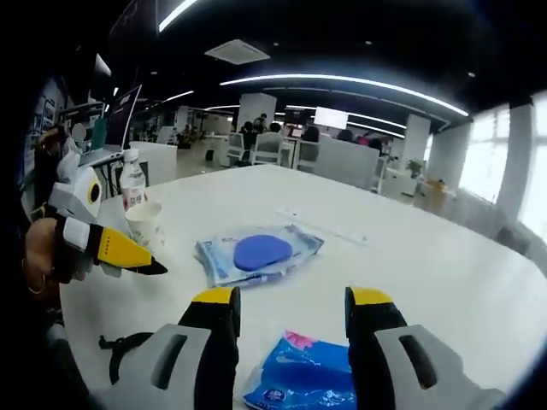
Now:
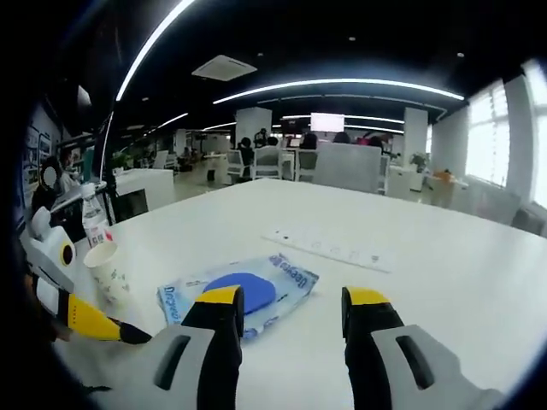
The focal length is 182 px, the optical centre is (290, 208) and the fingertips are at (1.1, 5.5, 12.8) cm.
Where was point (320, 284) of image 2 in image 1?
[324, 249]
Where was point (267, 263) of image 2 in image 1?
[284, 230]
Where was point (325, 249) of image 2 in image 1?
[326, 227]
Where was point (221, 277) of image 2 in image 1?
[249, 236]
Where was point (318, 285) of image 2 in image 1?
[323, 249]
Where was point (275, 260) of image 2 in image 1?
[290, 229]
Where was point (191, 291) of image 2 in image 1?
[226, 247]
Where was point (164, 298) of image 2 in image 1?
[205, 250]
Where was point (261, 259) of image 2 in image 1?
[279, 226]
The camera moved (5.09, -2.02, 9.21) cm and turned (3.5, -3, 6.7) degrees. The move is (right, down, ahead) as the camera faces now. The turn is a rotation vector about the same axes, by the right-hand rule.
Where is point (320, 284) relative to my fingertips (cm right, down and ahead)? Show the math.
In image 1: (324, 249)
Lens distortion: too large to triangulate
Depth by eye ≈ 26.1 cm
Right of the camera ≈ 4.5 cm
Down from the camera ≈ 11.9 cm
Offset = (right, down, depth) − fingertips = (4.5, 11.9, 26.1) − (1.1, 5.5, 12.8) = (3.4, 6.4, 13.3) cm
If I closed now, would that point be between the fingertips? no
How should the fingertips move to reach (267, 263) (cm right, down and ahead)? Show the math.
In image 1: (284, 230)
Lens distortion: small
With the camera's turn undone = (284, 230) rotated by (-3.5, 3, -6.7) degrees = (297, 241)
Parallax in x = 297 − 267 = 30 px
Pixels from centre = 297 − 290 = 7 px
Depth = (focal length × move right − pixels from centre × move ahead) ÷ parallax = (182 × 5.09 − 7 × 9.21) ÷ 30 = (926.38 − 64.47) ÷ 30 = 861.91 ÷ 30 = 28.7 cm
Right of the camera ≈ -3.7 cm
Down from the camera ≈ 9.1 cm
Offset = (right, down, depth) − fingertips = (-3.7, 9.1, 28.7) − (1.1, 5.5, 12.8) = (-4.8, 3.6, 15.9) cm
If I closed now, would that point be between the fingertips? no
